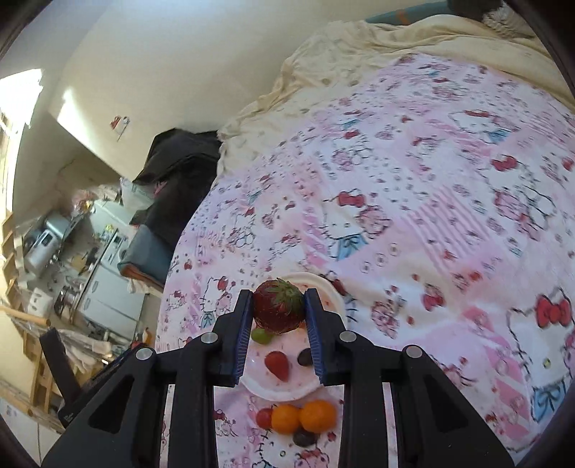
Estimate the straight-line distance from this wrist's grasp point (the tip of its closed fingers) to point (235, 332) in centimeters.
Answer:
4.9

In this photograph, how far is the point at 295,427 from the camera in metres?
0.191

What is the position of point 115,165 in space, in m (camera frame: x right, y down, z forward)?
(-1.361, -0.613, 1.401)

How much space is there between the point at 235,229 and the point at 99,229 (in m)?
3.105

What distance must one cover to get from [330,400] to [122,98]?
1.935 meters

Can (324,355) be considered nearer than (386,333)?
Yes

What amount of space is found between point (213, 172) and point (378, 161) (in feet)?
3.233

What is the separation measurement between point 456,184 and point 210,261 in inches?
21.51

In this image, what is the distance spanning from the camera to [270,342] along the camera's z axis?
325 mm

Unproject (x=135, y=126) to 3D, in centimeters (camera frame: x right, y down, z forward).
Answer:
(-107.4, -84.6, 124.7)

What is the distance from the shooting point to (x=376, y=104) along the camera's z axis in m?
0.467

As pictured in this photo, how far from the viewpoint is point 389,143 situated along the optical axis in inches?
14.19

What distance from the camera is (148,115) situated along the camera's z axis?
4.002 ft

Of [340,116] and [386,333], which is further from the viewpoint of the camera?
[340,116]

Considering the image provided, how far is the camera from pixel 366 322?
9.61 inches

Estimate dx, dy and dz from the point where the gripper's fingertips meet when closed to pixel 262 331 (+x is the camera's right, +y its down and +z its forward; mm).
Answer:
(-26, 106, 191)

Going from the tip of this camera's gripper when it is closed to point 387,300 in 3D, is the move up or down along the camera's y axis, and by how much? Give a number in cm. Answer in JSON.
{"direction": "down", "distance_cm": 3.4}

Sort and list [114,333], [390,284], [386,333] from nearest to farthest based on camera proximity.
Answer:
[386,333] → [390,284] → [114,333]

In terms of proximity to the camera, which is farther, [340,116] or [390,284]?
[340,116]

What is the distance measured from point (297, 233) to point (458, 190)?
0.938 feet

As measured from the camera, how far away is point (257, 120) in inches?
45.68

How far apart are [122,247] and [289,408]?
3.060 meters

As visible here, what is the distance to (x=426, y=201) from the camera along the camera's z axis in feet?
0.812

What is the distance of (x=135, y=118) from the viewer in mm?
1208

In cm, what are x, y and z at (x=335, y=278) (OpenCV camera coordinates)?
(7.6, 5.3, 28.8)

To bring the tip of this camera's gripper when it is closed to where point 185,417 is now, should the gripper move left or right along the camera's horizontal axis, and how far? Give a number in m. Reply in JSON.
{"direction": "left", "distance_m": 0.026}

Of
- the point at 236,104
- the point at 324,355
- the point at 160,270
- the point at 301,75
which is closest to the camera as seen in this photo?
the point at 324,355
